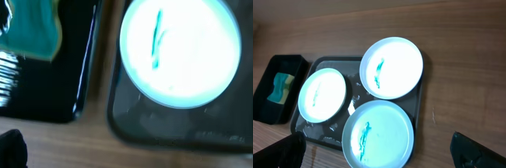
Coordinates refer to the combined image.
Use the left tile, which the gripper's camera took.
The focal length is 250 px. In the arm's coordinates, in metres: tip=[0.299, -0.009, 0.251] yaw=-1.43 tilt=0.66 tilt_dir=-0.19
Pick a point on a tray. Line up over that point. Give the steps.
Tray: at (136, 127)
Where the gripper would land: (104, 107)
Gap right in the image ≈ 0.045 m
Gap up in the image ≈ -0.028 m
Image right, in the arm's axes = (cos(yaw), sin(yaw)) = (cos(-1.43), sin(-1.43)) = (0.140, -0.990)
Image up, in the arm's axes = (-sin(yaw), cos(yaw)) = (0.990, 0.140)
Move = gap right × image right + gap up × image up = 0.045 × (0.140, -0.990) + (-0.028) × (0.990, 0.140) = (-0.021, -0.048) m
Target = tip + move = (0.299, -0.009) + (-0.021, -0.048) = (0.278, -0.057) m
Length of the move = √((-0.021)² + (-0.048)²) = 0.052 m
Lined up before the move (within 0.02 m)? 0.052 ≥ 0.02, so no
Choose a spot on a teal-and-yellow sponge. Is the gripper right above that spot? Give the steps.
Teal-and-yellow sponge: at (33, 9)
Where the gripper would land: (104, 107)
Gap right in the image ≈ -0.093 m
Gap up in the image ≈ 0.120 m
Image right, in the arm's axes = (cos(yaw), sin(yaw)) = (cos(-1.43), sin(-1.43)) = (0.140, -0.990)
Image up, in the arm's axes = (-sin(yaw), cos(yaw)) = (0.990, 0.140)
Move = gap right × image right + gap up × image up = -0.093 × (0.140, -0.990) + 0.120 × (0.990, 0.140) = (0.106, 0.109) m
Target = tip + move = (0.299, -0.009) + (0.106, 0.109) = (0.405, 0.100) m
Length of the move = √(0.106² + 0.109²) = 0.152 m
Lined up (within 0.02 m)? 0.152 ≥ 0.02, so no
